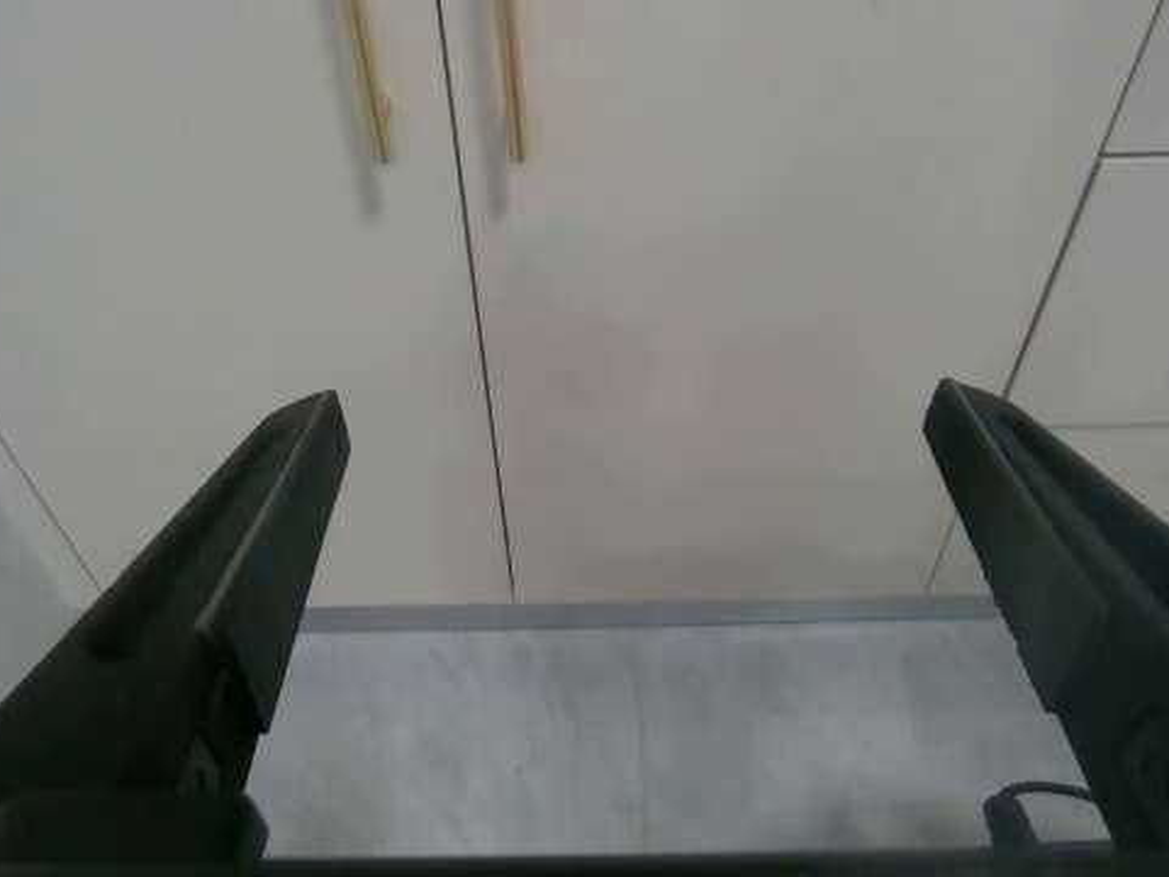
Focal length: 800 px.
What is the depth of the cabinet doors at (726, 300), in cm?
56.5
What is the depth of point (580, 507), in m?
0.680
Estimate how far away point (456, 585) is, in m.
0.740
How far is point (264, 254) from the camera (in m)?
0.521
